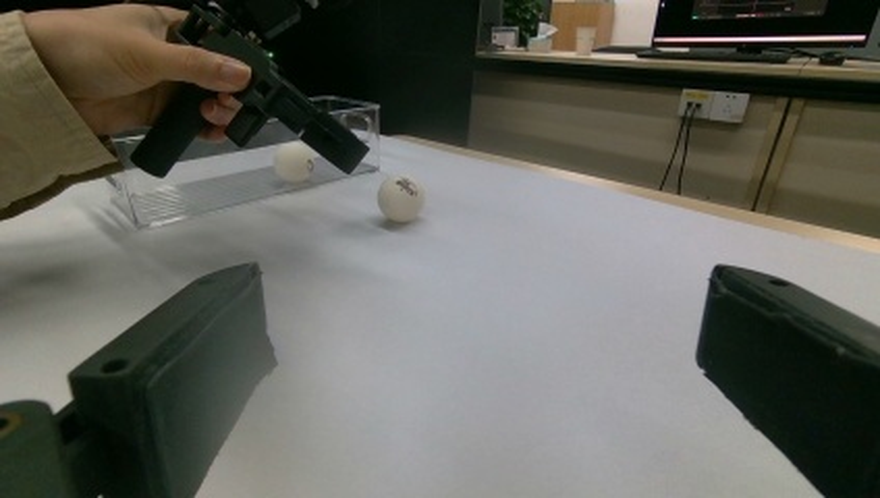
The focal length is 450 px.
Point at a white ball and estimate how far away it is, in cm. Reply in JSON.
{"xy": [401, 191], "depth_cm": 35.8}
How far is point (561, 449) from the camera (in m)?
0.18
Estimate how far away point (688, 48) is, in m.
1.63
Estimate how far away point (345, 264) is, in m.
0.31
